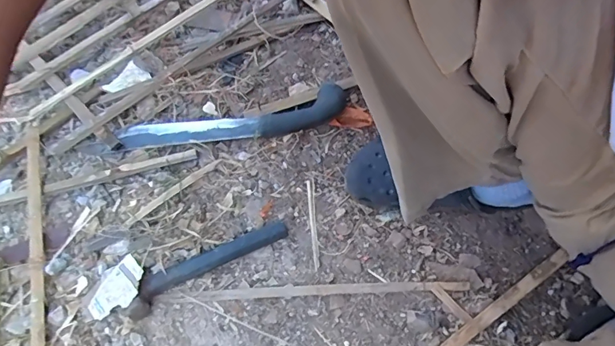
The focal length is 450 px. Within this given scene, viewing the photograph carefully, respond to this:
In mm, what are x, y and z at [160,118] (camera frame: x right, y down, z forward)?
(-242, -89, 734)

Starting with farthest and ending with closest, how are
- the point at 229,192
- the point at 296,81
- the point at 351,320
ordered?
the point at 296,81
the point at 229,192
the point at 351,320

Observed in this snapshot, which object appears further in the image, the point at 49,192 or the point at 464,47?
the point at 49,192

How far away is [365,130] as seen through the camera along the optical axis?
700mm

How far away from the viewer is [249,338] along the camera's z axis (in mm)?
580

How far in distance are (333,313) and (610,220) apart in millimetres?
339

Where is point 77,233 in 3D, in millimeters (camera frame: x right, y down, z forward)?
(-332, 87, 643)

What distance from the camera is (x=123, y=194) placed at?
0.68m

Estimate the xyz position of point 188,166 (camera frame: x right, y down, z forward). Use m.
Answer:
(-0.186, -0.010, 0.692)

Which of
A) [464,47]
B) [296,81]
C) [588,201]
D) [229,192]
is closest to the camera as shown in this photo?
[464,47]

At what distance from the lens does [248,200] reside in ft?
2.16

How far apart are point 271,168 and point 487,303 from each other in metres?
0.35

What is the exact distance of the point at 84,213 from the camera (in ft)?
2.18

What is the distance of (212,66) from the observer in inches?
30.74

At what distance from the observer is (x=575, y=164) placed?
0.35 m

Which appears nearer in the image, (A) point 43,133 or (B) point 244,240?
(B) point 244,240

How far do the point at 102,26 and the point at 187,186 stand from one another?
1.342 feet

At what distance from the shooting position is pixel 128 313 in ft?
1.88

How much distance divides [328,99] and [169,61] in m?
0.31

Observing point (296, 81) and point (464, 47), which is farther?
point (296, 81)

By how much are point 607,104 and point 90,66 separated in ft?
2.60

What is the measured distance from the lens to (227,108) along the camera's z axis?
0.73m

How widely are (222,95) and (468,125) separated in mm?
488
